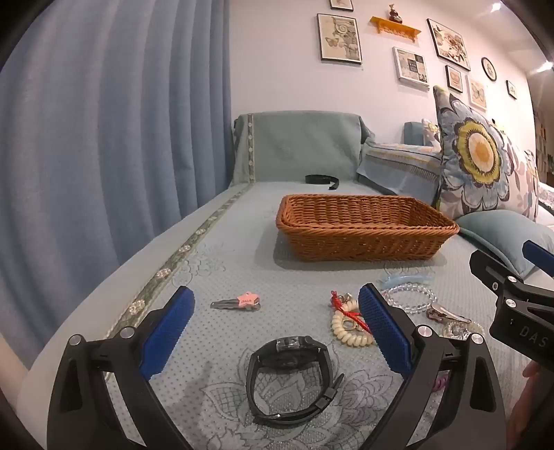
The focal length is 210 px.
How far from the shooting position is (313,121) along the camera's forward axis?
45.67 inches

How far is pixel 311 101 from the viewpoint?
1238mm

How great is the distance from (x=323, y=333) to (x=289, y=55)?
160.5 centimetres

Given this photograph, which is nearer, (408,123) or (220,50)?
(220,50)

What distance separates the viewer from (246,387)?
121 mm

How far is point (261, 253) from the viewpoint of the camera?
33.6 cm

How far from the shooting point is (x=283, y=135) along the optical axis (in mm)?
1182

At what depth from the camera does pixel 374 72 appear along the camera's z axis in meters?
1.110

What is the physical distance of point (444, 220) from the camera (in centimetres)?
27.5

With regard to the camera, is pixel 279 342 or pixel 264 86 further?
pixel 264 86

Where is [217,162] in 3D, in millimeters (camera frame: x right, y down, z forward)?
(-331, -374, 1121)

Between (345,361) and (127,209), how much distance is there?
56.0 cm

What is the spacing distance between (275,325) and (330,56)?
1616mm

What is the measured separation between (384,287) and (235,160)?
1154 mm

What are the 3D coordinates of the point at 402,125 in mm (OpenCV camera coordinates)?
(936, -769, 1238)

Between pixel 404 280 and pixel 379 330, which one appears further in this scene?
pixel 404 280

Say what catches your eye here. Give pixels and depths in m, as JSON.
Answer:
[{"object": "black watch", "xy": [294, 377], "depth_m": 0.137}, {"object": "black strap", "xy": [322, 180], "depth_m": 1.093}, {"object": "pink star tag", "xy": [242, 300], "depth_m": 0.215}]

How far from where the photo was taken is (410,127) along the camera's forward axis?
117.3 cm
